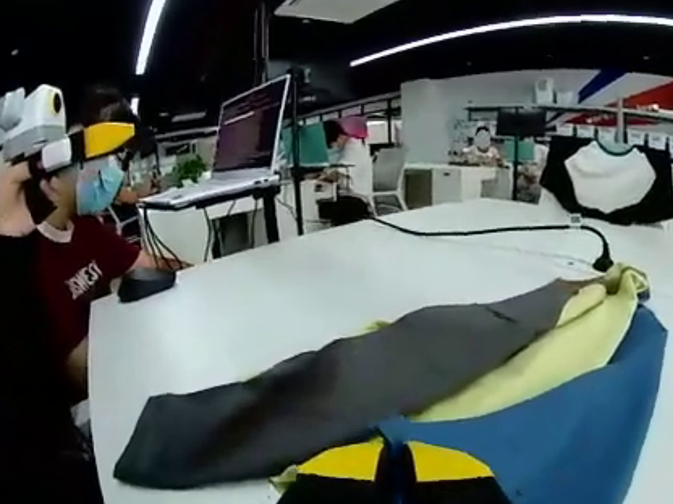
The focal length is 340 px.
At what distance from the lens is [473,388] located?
201mm

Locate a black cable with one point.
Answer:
(489,230)

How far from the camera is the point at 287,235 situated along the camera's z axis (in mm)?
2258

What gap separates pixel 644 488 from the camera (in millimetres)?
88

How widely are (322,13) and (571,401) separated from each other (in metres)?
3.86

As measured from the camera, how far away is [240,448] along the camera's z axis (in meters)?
0.16

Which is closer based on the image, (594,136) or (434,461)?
(434,461)

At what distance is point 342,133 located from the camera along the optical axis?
2.50m

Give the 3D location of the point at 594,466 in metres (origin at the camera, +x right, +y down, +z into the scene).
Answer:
(0.128, 0.109, 0.110)

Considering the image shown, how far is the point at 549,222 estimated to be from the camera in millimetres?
711

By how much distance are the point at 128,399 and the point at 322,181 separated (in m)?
2.33

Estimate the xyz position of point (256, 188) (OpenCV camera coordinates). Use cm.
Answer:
(-18.1, -14.3, 74.1)

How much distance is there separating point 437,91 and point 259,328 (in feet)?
22.31

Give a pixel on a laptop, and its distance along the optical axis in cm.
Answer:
(246,136), 83.0 cm

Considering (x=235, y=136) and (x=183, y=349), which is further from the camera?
(x=235, y=136)

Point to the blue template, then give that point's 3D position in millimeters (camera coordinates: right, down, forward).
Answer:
(570, 443), at (122, 102, 129)

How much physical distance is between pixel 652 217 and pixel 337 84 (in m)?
1.90

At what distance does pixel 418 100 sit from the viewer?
633.5cm

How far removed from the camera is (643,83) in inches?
116.15

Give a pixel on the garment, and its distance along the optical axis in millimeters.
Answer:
[368,378], 208 millimeters

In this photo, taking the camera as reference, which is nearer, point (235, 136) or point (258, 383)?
point (258, 383)
